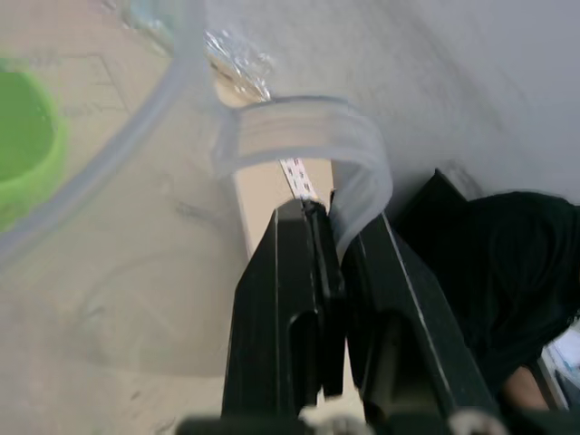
Q1. At what distance from the camera does point [331, 254] appear (cm)? Leave out the unit.
A1. 6.7

Q2. Give the depth of point [245, 275] relative to the camera. (Unit: cm) Leave out the unit.
A2. 6.4

Q3. Estimate the camera's range to point [314, 232]. (Unit: cm) Leave out the unit.
A3. 7.0

Q4. Distance from camera: which is greater, point [451, 198] or point [373, 272]?
A4. point [451, 198]

Q5. Is point [469, 353] in excess of 10cm from the lens? Yes or no?
A5. no

Q6. So how far away from us is point [468, 420] in this picture (cm)? Leave out the unit.
A6. 5.3

